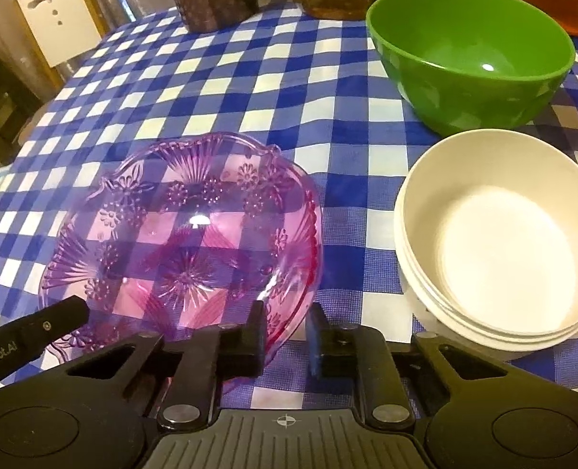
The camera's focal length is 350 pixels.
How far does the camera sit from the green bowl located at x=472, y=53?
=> 0.245 m
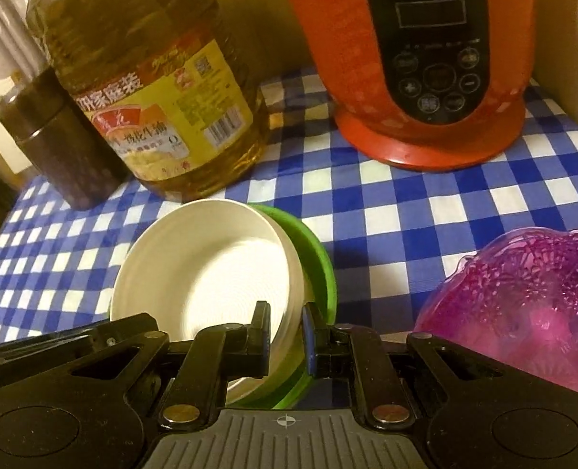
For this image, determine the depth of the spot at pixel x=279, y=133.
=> 0.395 m
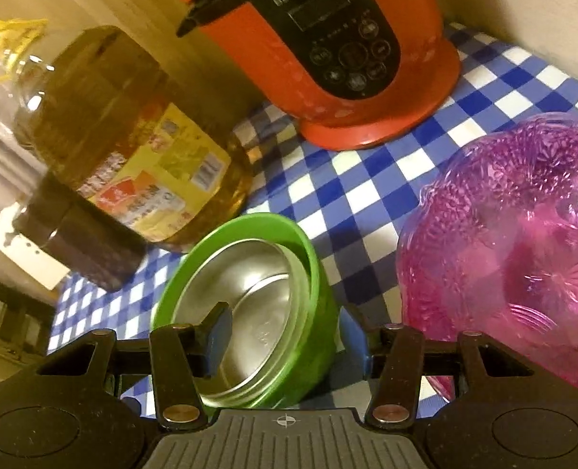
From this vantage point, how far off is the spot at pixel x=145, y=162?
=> 0.324 m
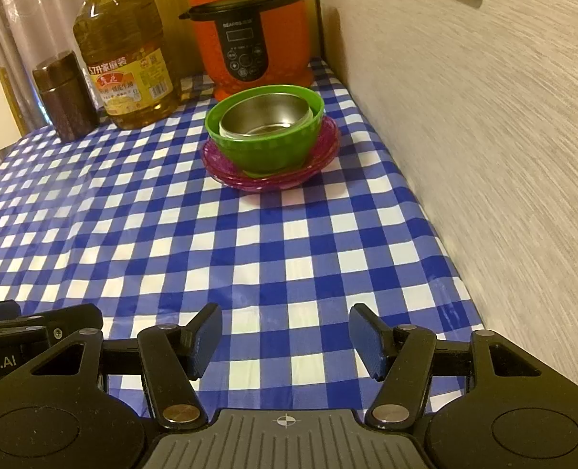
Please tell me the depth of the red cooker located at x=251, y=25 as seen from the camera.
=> 0.505 m
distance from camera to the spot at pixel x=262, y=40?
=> 0.528 m
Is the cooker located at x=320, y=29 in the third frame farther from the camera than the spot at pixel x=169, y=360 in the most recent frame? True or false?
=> true
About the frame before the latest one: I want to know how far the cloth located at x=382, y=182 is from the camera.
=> 0.305 m
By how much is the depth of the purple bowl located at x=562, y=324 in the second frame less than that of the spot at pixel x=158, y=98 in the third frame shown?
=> 0.151 m
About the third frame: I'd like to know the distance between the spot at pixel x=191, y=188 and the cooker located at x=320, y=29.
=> 0.208 m
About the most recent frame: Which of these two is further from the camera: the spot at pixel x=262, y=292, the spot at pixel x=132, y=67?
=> the spot at pixel x=132, y=67
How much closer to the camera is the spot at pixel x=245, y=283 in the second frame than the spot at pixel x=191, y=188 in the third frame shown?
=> 0.165 m
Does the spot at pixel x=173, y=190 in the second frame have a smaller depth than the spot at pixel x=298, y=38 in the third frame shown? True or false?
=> false
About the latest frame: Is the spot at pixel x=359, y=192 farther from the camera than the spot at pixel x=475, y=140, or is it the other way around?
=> the spot at pixel x=359, y=192
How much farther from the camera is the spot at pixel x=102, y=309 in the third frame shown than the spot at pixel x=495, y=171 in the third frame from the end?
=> 0.228 m
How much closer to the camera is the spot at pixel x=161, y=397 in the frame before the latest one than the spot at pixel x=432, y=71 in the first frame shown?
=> 0.108 m
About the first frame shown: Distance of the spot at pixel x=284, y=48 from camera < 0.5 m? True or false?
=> true
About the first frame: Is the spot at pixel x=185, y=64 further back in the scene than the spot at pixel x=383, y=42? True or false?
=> true
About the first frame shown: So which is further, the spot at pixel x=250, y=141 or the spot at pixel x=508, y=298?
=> the spot at pixel x=250, y=141
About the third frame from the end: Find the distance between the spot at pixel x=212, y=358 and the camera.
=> 0.079 m
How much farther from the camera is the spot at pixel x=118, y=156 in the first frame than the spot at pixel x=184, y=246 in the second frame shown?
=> 0.108 m
